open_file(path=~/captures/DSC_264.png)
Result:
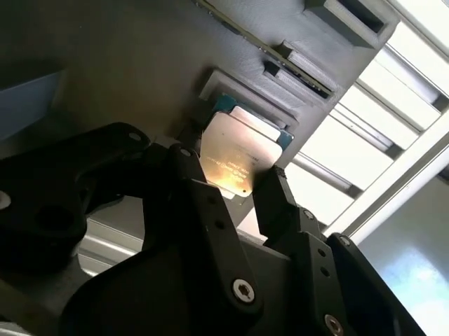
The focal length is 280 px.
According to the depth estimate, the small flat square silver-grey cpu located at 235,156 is 145 millimeters from the camera.
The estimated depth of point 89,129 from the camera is 167 millimeters.
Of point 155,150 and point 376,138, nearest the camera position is point 155,150.
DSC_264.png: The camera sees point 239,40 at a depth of 148 millimeters.
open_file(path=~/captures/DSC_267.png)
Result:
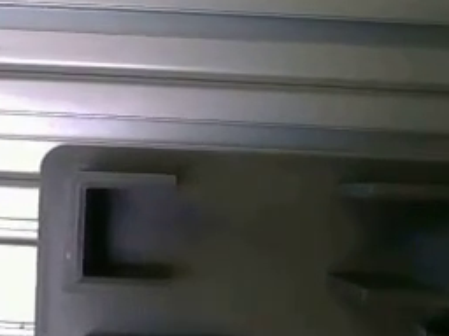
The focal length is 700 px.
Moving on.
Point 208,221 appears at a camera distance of 254 millimeters.
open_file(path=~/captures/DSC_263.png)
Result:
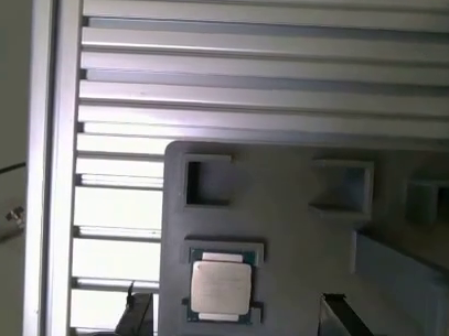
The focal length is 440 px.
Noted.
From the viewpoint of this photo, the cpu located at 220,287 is 309 millimeters away.
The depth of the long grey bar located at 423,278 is 212 millimeters.
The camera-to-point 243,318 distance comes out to 314 millimeters.
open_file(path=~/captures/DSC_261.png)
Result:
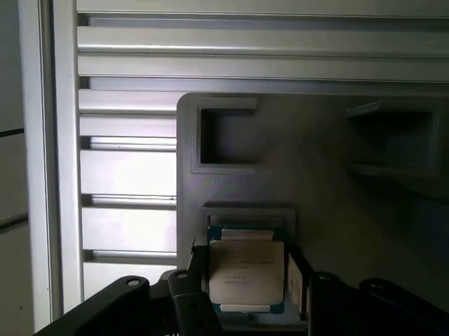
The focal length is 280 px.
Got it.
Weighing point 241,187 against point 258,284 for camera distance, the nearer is point 258,284.
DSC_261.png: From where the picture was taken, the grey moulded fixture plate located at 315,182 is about 179 millimeters away.
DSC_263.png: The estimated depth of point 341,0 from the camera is 328 millimeters.
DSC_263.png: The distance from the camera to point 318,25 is 328 millimeters.
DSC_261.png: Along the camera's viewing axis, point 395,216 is 180 millimeters out.
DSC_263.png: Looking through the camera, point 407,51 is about 330 millimeters away.
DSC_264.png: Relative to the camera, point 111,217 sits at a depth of 200 millimeters.
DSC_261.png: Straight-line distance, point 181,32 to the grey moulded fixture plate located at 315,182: 130 millimeters.
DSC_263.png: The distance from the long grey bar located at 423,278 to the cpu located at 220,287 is 142 millimeters.
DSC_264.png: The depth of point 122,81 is 155 millimeters.
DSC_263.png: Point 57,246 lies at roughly 325 millimeters from the camera.
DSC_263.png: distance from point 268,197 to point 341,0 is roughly 156 millimeters
